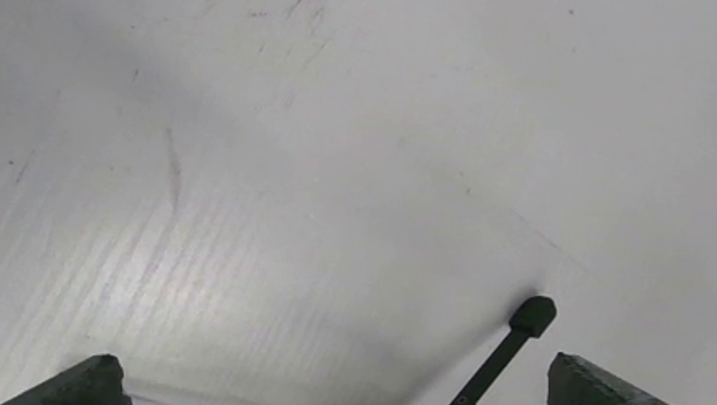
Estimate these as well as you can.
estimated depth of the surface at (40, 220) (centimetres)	22
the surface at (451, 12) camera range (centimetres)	29
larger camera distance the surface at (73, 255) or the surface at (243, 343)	surface at (243, 343)
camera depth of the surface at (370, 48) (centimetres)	27
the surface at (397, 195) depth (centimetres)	29
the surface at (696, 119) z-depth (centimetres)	38
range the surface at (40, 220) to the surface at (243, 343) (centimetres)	8
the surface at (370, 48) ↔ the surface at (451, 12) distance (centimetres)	4
